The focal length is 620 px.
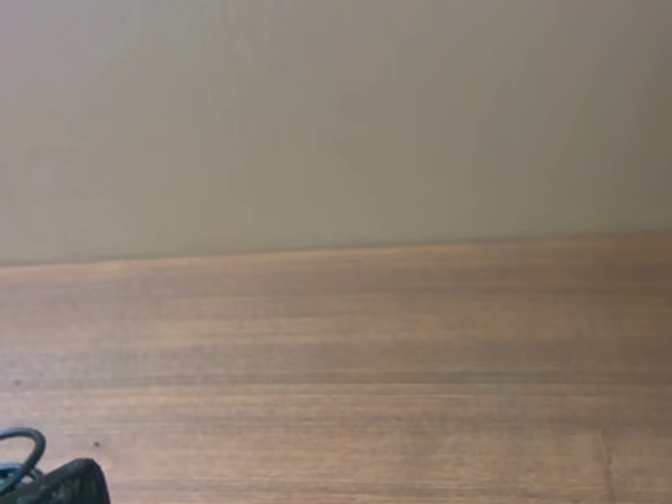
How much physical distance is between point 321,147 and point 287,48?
97mm

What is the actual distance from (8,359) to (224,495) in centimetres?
28.3

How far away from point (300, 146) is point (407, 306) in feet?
0.663

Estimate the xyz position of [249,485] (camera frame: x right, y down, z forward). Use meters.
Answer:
(-0.048, 0.134, 0.360)

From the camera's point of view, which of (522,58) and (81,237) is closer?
(522,58)

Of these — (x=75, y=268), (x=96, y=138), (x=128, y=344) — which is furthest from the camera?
(x=75, y=268)

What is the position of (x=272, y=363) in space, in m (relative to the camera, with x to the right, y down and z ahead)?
(-0.046, 0.084, 0.474)

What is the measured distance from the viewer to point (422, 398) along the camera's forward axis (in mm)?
407

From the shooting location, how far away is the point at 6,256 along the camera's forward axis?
744 mm

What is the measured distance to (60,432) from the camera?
439 mm

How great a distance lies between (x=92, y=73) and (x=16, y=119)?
102mm

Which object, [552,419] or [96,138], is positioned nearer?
[552,419]

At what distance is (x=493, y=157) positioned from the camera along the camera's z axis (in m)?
0.586

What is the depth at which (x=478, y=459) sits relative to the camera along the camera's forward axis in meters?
0.347

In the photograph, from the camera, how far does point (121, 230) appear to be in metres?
0.699

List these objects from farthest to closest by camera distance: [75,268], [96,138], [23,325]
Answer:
[75,268], [96,138], [23,325]

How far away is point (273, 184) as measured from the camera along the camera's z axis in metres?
0.642

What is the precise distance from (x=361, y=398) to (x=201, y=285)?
25.7 centimetres

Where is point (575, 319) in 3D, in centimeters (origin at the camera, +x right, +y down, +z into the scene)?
(18.7, 5.3, 46.2)

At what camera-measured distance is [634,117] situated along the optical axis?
21.40 inches

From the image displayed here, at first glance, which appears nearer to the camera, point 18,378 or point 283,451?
point 283,451

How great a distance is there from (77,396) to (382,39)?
386mm

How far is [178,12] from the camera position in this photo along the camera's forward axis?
0.588 m
